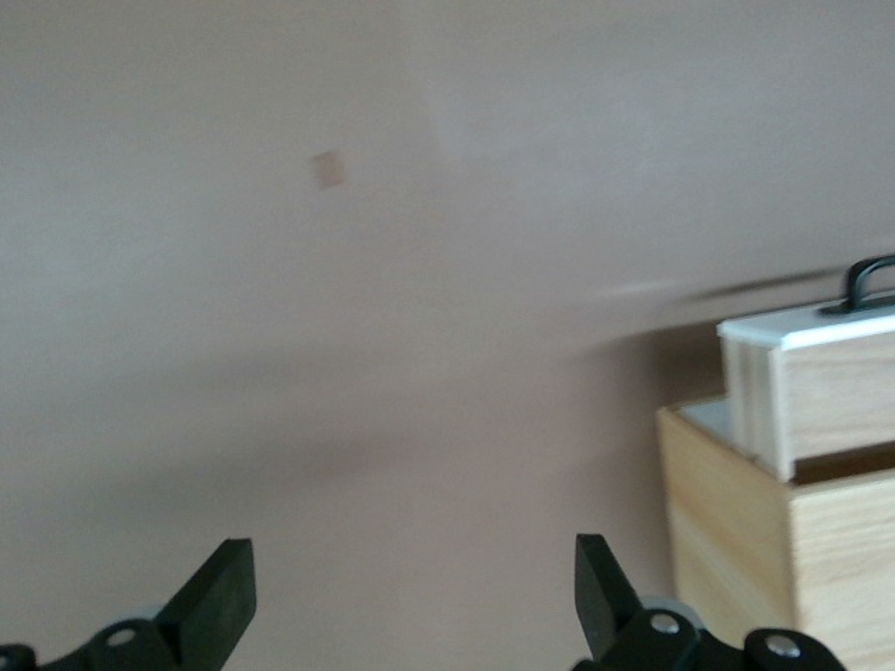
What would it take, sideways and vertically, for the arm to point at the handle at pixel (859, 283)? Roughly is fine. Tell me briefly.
The move is 30 cm right and 8 cm up.
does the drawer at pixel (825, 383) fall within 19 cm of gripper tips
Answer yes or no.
No
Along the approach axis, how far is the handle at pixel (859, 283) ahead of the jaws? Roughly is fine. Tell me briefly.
22 cm along the approach axis.
